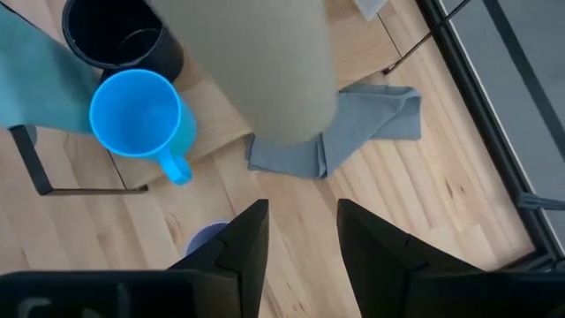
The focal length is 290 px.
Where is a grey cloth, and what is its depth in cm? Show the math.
Pixel: (377, 115)
Edges: (249, 167), (420, 97)
Size in the image = √((420 − 249)² + (167 − 97)²) = 185 px
True size ≈ 26.8 cm
Depth = focal length × true size / size in the image = 290 × 26.8 / 185 = 42.0 cm
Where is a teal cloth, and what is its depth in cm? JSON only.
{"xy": [48, 79], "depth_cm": 26.5}
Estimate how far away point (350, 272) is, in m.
0.10
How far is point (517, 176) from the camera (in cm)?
42.0
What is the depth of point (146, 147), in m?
0.35
